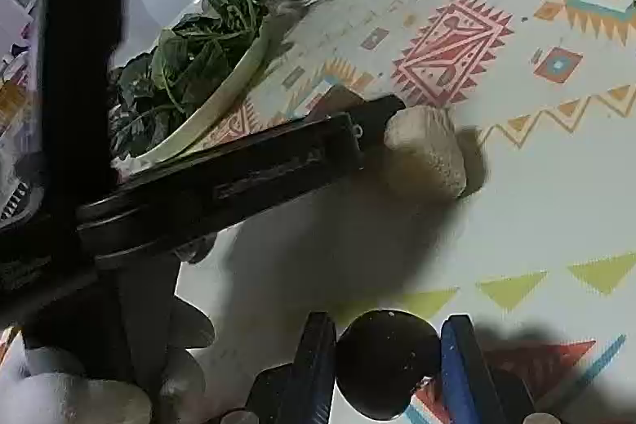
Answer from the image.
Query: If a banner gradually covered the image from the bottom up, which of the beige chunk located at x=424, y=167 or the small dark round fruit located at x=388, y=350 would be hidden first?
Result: the small dark round fruit
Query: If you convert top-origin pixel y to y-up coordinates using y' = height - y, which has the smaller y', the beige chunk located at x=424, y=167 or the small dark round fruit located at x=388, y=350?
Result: the small dark round fruit
